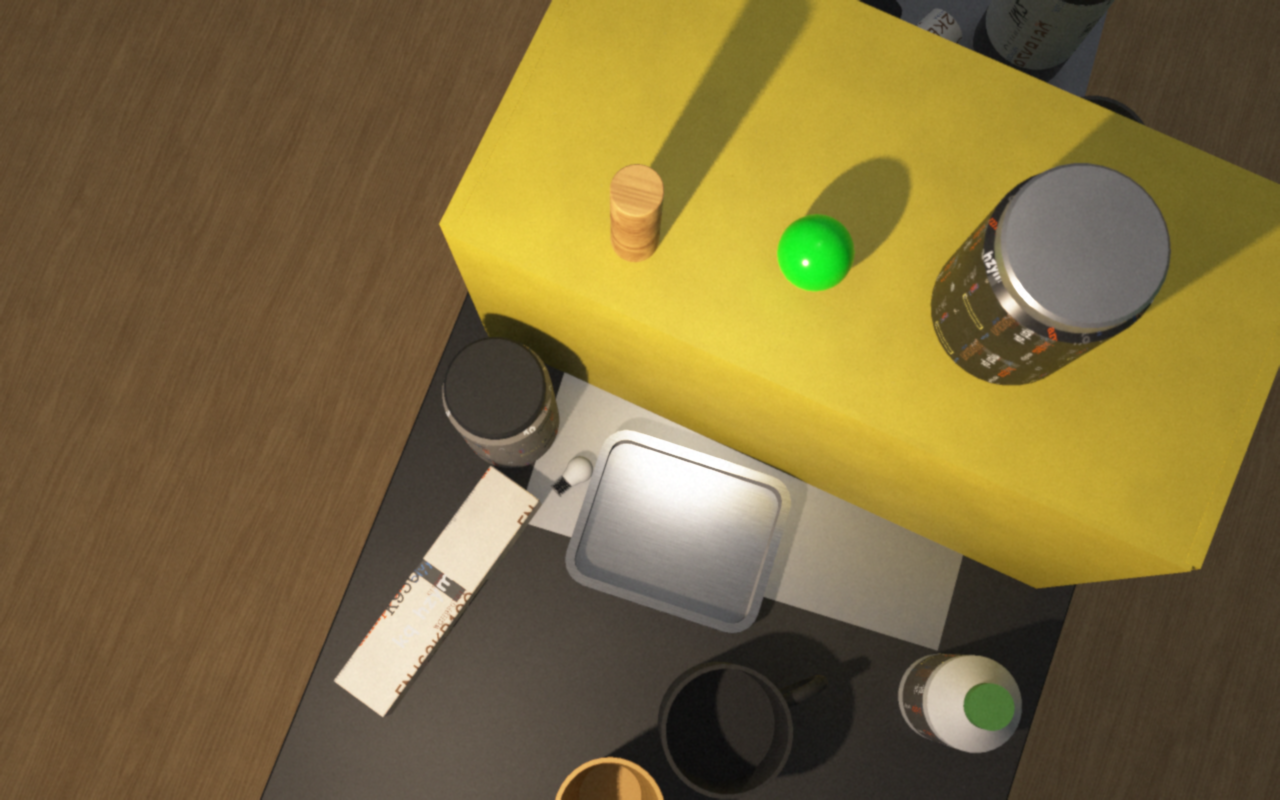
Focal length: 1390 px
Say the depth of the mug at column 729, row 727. Roughly 1.021 m.
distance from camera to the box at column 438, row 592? Estimated at 0.999 m.
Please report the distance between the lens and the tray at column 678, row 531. About 1.045 m from the camera.
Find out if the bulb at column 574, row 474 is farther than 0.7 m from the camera Yes
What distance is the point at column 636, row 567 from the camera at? Depth: 1.040 m.
